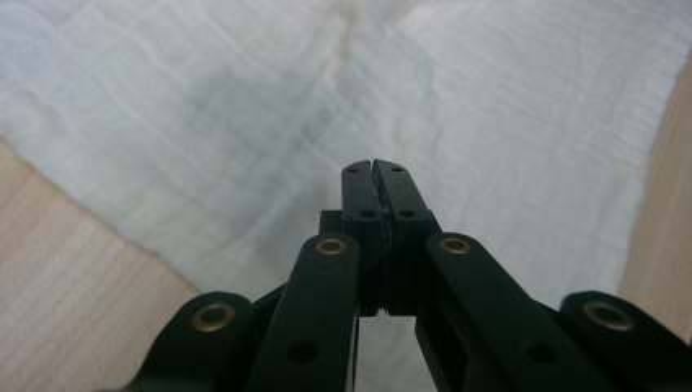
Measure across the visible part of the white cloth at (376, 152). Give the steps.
True span ≈ 23.9 cm
Opposite edges: (18, 152), (647, 152)
Apparent span = 647 − 18 = 629 px
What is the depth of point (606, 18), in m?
0.172
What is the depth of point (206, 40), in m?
0.132
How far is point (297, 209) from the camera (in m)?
0.121
